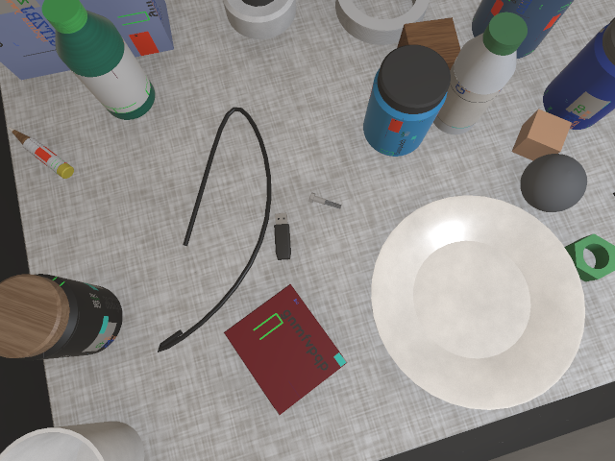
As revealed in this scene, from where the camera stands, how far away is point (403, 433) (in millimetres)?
398

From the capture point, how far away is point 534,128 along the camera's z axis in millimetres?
430

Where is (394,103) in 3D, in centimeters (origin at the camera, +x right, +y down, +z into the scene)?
(7.3, -10.7, 36.6)

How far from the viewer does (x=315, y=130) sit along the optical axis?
1.538 ft

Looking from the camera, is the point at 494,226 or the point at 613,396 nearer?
the point at 494,226

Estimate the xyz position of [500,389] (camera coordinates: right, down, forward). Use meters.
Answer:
(0.174, 0.144, 0.392)

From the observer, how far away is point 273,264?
435mm

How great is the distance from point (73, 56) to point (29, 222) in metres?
0.181

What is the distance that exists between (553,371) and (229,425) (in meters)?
0.300

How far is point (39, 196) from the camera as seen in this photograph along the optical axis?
1.491ft

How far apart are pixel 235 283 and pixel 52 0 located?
284mm

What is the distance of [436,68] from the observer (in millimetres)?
368

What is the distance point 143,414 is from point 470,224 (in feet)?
1.188

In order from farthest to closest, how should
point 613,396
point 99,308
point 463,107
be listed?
1. point 613,396
2. point 463,107
3. point 99,308

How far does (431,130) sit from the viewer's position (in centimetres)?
46.8

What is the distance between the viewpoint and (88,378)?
41.2 centimetres
